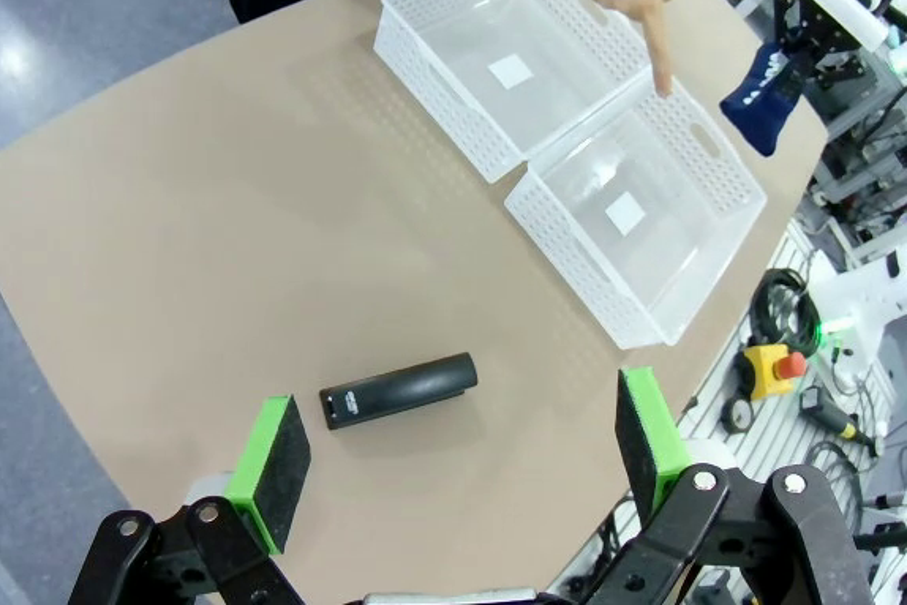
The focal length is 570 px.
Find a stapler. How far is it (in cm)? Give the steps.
Position in the image: (397, 390)
Edges: (325, 410), (476, 371)
Size in pixels = √((476 − 325)² + (410 − 371)²) = 156 px
True size ≈ 11.9 cm
Distance from the camera = focal length × true size ÷ size in pixels = 570 × 11.9 ÷ 156 = 43.5 cm
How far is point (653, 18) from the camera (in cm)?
43.5
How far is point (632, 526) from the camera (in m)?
0.613
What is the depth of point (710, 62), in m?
0.808
